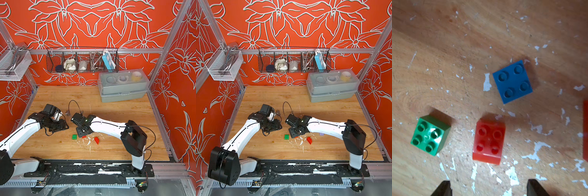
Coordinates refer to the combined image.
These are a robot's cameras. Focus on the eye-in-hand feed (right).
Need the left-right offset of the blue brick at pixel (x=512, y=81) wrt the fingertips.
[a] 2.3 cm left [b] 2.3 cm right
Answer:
b
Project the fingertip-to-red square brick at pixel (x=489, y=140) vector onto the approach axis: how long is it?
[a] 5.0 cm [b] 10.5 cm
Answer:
a
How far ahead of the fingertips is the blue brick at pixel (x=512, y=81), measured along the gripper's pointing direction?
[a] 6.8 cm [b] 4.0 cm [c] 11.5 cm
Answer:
a
